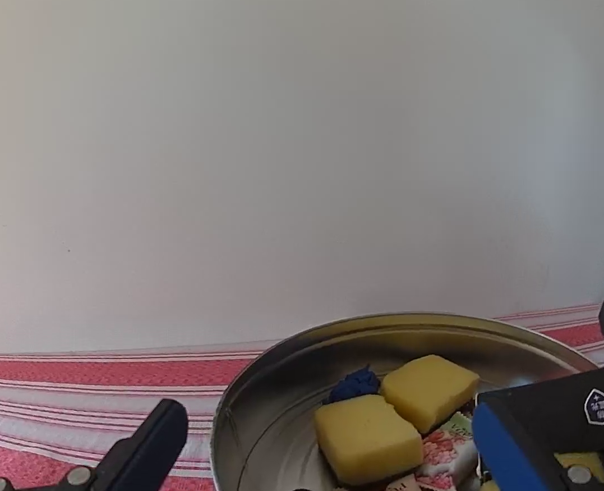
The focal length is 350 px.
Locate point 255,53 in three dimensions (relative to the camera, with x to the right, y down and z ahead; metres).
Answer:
(-0.054, -0.214, 0.339)

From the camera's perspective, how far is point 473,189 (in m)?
0.393

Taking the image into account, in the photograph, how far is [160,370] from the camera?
35.7cm

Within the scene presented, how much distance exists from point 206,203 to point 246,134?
87mm

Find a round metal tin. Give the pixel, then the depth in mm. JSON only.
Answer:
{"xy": [249, 403], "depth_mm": 221}

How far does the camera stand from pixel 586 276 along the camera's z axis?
43.7 centimetres

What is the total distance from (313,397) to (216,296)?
0.592 ft

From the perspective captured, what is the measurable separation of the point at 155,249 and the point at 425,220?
0.319 m

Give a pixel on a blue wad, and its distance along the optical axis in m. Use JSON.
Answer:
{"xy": [356, 383], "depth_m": 0.255}

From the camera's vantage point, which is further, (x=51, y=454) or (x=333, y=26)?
(x=333, y=26)

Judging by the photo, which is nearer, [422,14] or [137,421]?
[137,421]

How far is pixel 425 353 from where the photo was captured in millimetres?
294

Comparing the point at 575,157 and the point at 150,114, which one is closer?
the point at 150,114

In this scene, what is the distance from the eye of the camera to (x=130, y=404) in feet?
0.959

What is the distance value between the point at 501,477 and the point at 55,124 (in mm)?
499

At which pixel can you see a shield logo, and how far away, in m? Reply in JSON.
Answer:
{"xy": [599, 408], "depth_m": 0.110}

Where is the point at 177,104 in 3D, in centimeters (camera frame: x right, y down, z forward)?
(-13.7, -15.9, 34.5)

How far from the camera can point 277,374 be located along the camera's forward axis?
9.89 inches

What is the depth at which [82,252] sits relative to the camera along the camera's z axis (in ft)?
1.214

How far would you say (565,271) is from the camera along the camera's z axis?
430 millimetres
